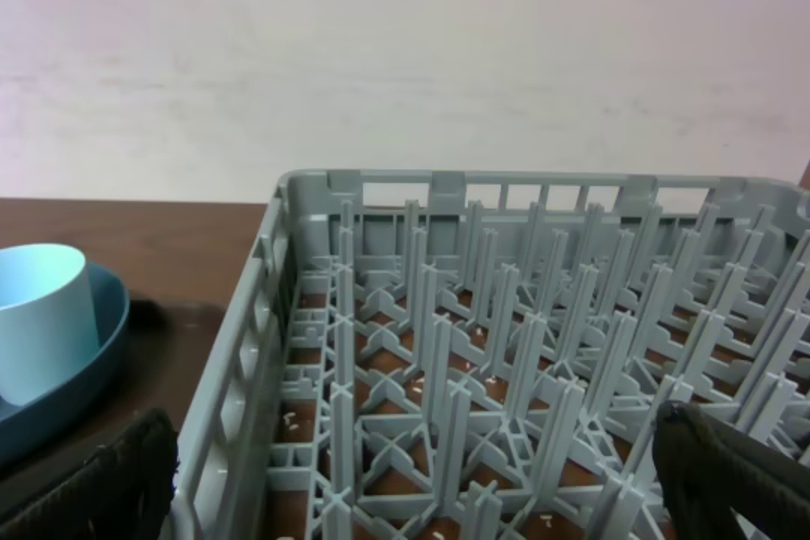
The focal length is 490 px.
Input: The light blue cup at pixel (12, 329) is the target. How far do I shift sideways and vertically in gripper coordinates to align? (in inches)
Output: Left by 8.5 in; down by 2.7 in
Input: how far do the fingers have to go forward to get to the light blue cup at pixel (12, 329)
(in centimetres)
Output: 15.2 cm
